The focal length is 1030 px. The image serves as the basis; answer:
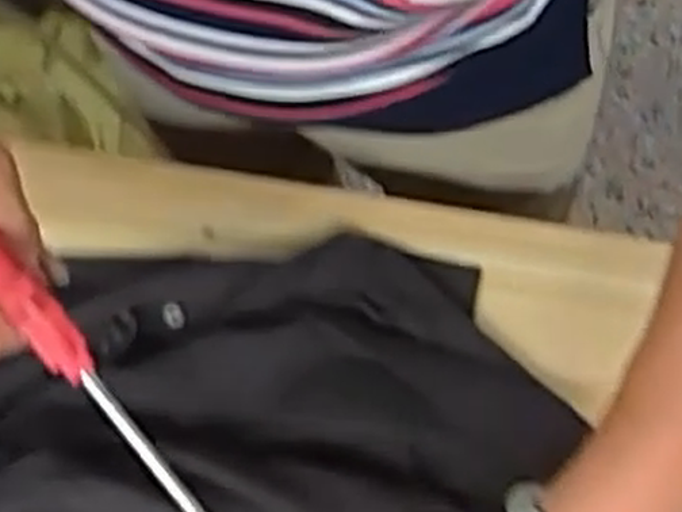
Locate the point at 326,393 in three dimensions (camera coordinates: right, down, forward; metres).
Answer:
(-0.007, 0.070, 0.542)

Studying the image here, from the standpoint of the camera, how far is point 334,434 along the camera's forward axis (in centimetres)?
53.4

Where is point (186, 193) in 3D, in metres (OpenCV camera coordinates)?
(-0.091, -0.038, 0.610)

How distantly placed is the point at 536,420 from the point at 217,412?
6.67 inches

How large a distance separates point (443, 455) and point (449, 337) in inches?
2.55

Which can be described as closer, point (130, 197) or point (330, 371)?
point (330, 371)

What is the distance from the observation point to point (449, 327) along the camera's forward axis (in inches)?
22.36

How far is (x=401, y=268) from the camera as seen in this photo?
0.578 m

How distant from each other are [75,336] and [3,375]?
0.157 metres

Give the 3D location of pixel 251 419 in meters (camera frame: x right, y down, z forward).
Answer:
(-0.045, 0.081, 0.531)

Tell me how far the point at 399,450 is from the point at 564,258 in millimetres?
146

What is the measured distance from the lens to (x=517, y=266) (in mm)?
589

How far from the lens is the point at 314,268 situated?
0.575m

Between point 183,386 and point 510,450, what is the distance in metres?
0.174

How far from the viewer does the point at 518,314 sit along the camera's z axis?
58.5 centimetres

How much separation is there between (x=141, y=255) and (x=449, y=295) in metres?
0.177

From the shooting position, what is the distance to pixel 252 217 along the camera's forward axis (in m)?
0.606

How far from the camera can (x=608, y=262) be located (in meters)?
0.577

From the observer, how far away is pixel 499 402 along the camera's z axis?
1.823ft
